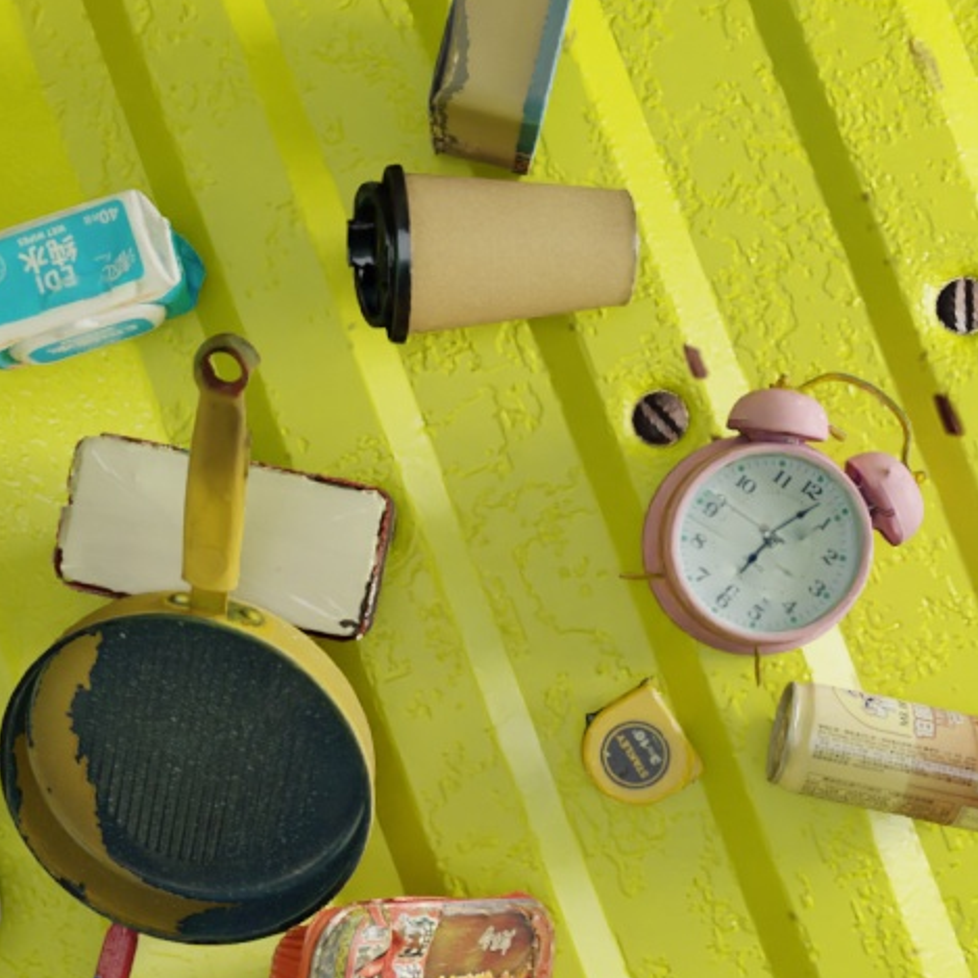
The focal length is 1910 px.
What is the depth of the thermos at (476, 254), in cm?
99.4
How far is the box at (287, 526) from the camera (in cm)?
99.7
